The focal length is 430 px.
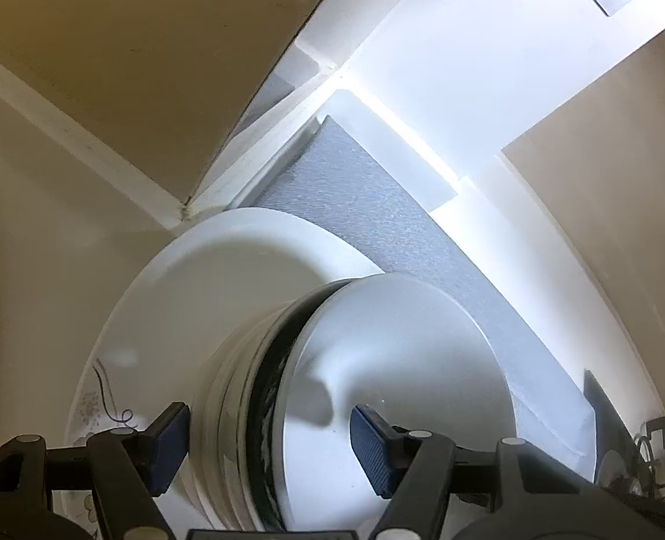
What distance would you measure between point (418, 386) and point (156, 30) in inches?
7.30

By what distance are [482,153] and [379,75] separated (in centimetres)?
11.6

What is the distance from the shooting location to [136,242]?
219mm

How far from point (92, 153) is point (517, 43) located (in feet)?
1.025

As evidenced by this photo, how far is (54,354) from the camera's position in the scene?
0.196m

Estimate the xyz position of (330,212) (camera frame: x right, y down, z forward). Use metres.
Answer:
(-0.002, -0.048, 0.363)

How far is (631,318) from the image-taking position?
62.3 centimetres

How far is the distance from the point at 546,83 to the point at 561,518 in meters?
0.343

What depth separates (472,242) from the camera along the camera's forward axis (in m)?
0.506

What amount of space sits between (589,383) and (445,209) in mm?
364

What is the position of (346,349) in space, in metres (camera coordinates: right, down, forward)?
(0.006, 0.033, 0.178)

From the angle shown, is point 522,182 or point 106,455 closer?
point 106,455

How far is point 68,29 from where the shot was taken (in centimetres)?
14.7

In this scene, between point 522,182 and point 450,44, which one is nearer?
point 450,44

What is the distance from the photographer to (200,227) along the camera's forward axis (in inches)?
7.69

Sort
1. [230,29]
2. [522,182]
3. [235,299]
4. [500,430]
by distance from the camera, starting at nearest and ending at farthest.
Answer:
[230,29]
[500,430]
[235,299]
[522,182]

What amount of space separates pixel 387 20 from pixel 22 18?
264 millimetres

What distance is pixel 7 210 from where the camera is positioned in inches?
8.35

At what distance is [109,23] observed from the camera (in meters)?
0.141

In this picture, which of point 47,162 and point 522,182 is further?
point 522,182

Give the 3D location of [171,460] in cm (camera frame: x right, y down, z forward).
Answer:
(-4.4, 5.2, 10.6)

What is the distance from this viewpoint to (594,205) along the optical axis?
21.55 inches

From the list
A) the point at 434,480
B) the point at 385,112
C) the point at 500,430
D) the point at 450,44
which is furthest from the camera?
the point at 385,112
